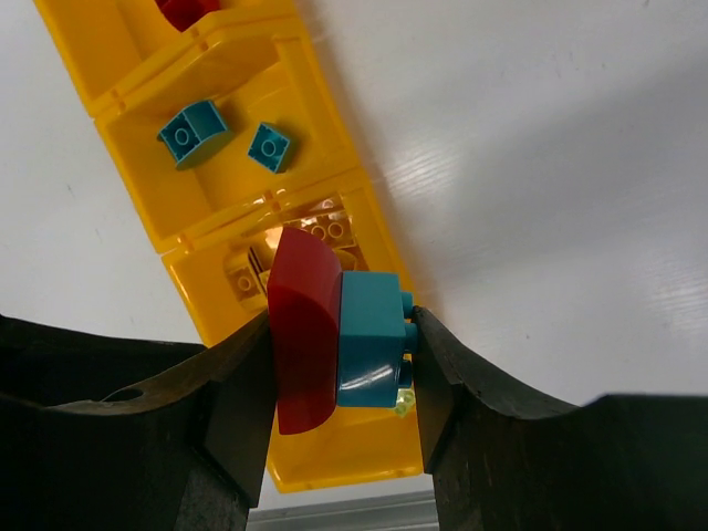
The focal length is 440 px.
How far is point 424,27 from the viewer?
1.070 feet

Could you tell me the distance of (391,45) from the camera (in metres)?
0.337

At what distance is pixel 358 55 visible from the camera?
34.6 cm

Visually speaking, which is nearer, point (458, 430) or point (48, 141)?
point (458, 430)

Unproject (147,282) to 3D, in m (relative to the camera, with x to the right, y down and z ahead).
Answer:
(-0.238, 0.022, 0.475)

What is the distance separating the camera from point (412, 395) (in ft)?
1.278

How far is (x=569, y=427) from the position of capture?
0.041 meters

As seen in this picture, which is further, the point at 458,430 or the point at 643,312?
the point at 643,312

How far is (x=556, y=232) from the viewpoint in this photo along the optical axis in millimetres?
338

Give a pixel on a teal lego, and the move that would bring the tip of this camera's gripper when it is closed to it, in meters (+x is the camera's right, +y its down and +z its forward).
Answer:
(368, 337), offset (0.007, 0.002, -0.027)

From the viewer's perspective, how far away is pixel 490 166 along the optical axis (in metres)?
0.339

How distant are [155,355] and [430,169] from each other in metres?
0.252

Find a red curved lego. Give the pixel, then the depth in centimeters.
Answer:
(301, 332), 12.0 centimeters

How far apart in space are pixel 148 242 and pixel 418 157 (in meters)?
0.300

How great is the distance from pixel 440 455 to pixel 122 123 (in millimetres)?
368

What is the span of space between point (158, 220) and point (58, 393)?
214mm

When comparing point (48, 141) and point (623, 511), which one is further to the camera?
point (48, 141)

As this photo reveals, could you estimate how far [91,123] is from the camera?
441 mm

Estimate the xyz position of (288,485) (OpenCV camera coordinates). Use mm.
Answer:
(-68, 200, 387)
